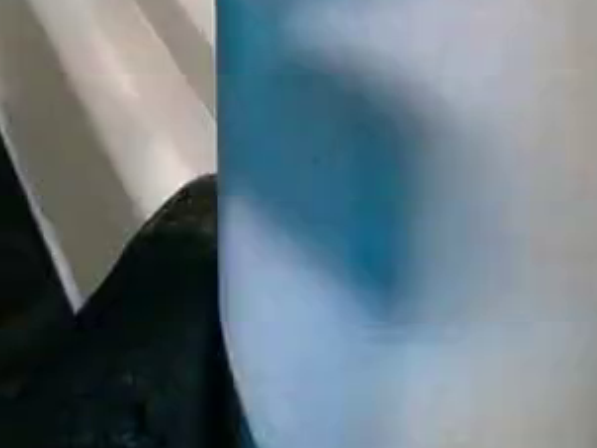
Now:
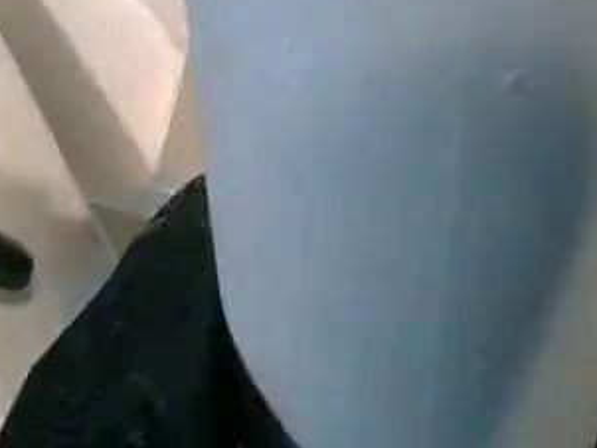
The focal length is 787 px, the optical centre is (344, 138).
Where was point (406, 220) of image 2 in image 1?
out of view
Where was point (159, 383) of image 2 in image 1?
on the gripper
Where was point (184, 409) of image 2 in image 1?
on the gripper
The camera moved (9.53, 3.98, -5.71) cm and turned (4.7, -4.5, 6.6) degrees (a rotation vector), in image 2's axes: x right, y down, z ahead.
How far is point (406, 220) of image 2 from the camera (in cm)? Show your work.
Same point in image 1: out of view, so can't triangulate
Depth ≈ 5.4 cm
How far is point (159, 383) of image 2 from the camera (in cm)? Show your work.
Same point in image 1: it moves with the camera, so can't triangulate
Depth ≈ 6.4 cm
